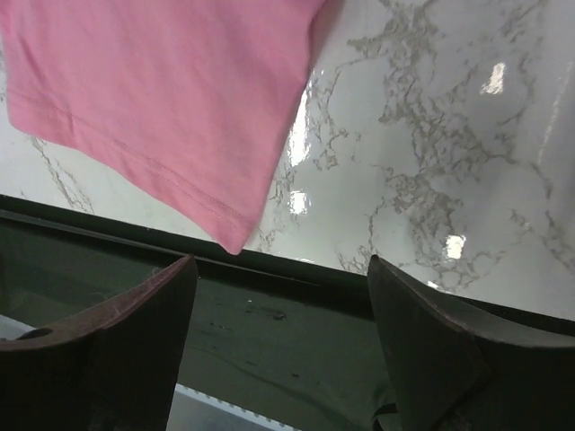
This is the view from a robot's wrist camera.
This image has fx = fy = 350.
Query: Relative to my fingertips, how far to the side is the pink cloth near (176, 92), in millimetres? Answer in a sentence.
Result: The lateral shift required before the jaws line up with the pink cloth near (176, 92) is 56 mm left.
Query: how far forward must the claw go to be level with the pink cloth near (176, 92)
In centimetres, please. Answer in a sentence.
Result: Only counting the approach direction, the pink cloth near (176, 92) is forward of the fingertip plane by 9.0 cm.
